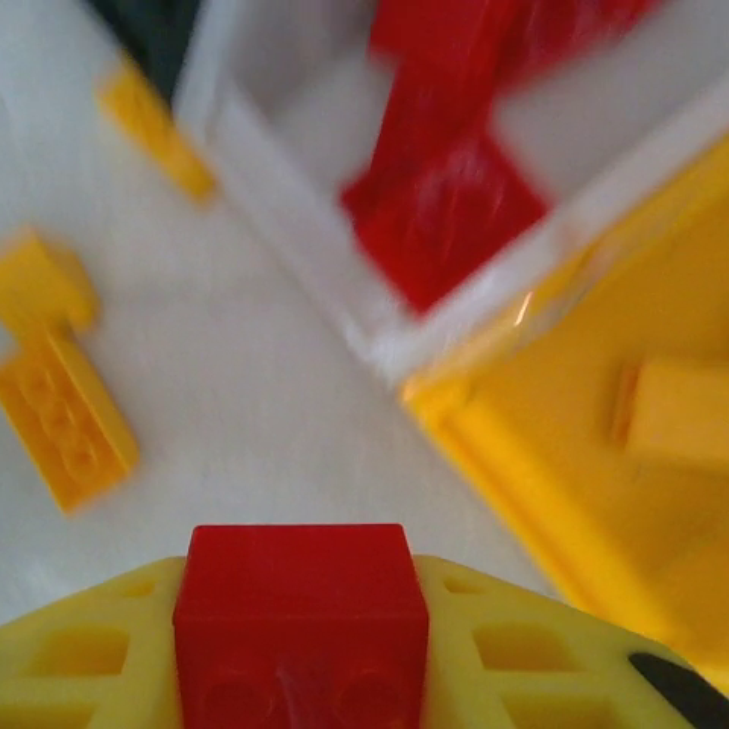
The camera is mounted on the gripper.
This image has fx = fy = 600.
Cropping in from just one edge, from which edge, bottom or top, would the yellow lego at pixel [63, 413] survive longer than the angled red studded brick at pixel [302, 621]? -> Bottom
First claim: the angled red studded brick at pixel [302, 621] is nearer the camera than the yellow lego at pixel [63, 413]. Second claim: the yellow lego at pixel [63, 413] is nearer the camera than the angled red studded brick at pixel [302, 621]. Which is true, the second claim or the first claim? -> The first claim
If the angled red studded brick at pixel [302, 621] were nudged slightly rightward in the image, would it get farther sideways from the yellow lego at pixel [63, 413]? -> Yes
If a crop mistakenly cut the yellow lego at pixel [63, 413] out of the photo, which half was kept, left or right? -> Right
